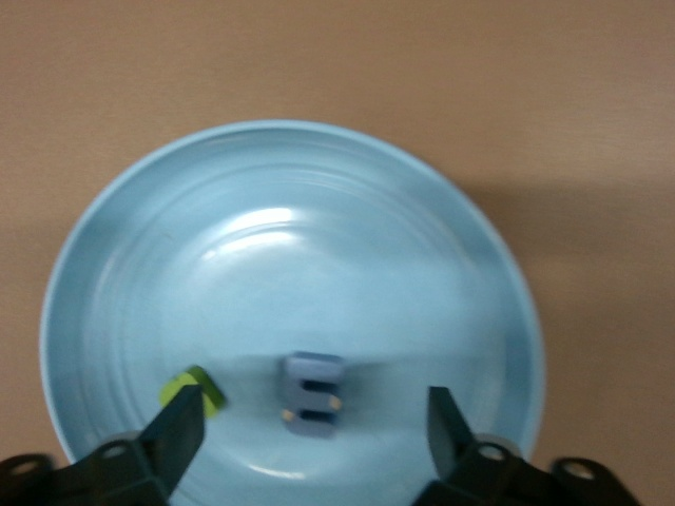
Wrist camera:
Query: End effector frame, image vertical: up or down toward the blue plate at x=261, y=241?
Result: up
Query: What left-right shift would put the TCP in line with the blue plate?
Result: left: 2.4 centimeters
Query: The blue plate: still ahead of the fingertips after they advance 4 centimeters in the direction they face? Reply YES or NO.
Result: NO
